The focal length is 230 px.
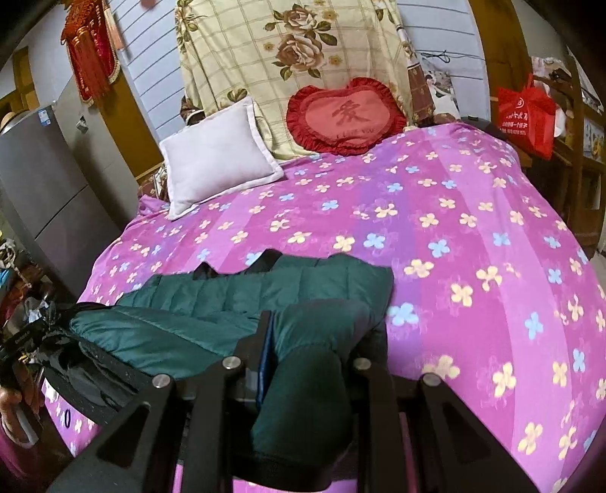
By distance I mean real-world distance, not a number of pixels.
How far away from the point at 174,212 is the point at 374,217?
0.65 metres

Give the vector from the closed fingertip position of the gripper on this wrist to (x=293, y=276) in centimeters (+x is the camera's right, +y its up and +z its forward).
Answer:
(0.0, 1.6, 14.2)

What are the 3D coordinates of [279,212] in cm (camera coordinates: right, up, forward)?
(-3.1, 10.6, 52.1)

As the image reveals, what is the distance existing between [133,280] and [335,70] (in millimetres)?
1002

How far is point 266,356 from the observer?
3.25 inches

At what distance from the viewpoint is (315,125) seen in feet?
2.49

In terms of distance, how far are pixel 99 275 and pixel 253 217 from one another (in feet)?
2.10

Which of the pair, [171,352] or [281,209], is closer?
[171,352]

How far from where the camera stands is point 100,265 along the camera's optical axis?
0.65 meters

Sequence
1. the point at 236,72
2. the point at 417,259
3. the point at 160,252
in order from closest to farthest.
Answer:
the point at 417,259
the point at 160,252
the point at 236,72

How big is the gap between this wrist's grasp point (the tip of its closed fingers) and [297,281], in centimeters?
13.4

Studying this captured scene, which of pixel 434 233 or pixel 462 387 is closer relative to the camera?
pixel 462 387

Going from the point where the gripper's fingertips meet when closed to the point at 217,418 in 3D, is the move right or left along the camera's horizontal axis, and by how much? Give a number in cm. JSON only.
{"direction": "left", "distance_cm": 2.2}

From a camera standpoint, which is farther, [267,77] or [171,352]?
[267,77]

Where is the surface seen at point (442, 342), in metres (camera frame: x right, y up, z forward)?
(0.175, -0.097, 0.218)

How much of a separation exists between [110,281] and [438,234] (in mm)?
877

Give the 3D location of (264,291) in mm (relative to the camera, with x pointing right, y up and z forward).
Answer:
(-33, -38, 269)

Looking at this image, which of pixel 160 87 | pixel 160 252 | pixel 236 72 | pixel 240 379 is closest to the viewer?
pixel 240 379

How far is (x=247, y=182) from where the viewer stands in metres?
0.72

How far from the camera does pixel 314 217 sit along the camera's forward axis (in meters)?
0.47

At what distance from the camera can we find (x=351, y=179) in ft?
1.76

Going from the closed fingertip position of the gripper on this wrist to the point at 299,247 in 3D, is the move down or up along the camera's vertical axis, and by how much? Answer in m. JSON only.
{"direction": "up", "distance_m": 0.057}

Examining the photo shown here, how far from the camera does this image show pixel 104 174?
48.71 inches

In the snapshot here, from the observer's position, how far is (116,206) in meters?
1.42

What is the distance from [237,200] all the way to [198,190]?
0.570 ft

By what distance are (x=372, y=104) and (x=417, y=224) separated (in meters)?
0.62

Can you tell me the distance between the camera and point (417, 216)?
0.38 m
